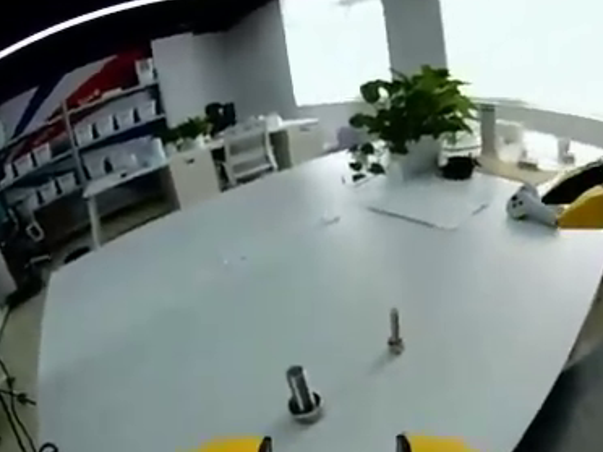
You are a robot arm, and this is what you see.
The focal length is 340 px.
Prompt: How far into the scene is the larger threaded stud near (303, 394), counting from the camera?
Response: 30.7 cm.

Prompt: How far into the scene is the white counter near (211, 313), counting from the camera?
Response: 53.9 cm.

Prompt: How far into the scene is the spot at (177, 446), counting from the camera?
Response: 30.4 cm.

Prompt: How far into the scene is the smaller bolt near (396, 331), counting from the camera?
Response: 37.2 cm.

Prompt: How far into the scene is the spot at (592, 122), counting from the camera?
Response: 160.2 cm.

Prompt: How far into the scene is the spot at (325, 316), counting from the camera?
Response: 47.9 cm.

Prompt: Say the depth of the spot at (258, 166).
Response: 353.3 cm.

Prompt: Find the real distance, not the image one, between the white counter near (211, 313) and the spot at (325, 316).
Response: 19.4 cm.

